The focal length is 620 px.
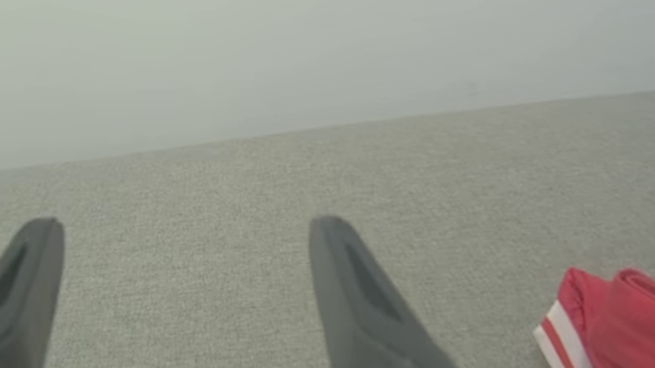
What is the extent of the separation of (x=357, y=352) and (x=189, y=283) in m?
0.25

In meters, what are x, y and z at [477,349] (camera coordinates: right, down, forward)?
(0.062, 0.070, 0.275)

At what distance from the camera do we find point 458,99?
0.72 m

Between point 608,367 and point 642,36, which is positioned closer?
point 608,367

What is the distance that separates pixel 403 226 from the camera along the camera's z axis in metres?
0.36

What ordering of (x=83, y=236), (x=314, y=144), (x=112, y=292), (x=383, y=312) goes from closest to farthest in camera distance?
(x=383, y=312) < (x=112, y=292) < (x=83, y=236) < (x=314, y=144)

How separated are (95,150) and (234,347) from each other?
0.48 meters

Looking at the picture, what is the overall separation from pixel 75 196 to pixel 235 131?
29.1 cm

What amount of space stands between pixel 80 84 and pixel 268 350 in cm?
48.5

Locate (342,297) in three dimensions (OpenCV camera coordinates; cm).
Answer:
(0.2, 1.6, 8.8)

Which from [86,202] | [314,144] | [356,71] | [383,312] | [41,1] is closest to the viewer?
[383,312]

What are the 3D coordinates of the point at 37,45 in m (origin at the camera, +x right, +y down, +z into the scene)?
(-0.309, -0.151, 0.625)

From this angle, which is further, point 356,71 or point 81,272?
point 356,71

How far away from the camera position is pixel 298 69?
26.81 inches

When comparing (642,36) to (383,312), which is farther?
(642,36)

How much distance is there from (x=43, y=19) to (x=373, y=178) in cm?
41.9

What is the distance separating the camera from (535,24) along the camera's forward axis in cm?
69.6

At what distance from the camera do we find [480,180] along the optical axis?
0.40 metres

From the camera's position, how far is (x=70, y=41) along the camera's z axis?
0.63 m

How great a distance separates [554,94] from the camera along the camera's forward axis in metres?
0.74

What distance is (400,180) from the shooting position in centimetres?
40.7

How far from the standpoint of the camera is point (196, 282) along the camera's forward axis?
32.2 centimetres
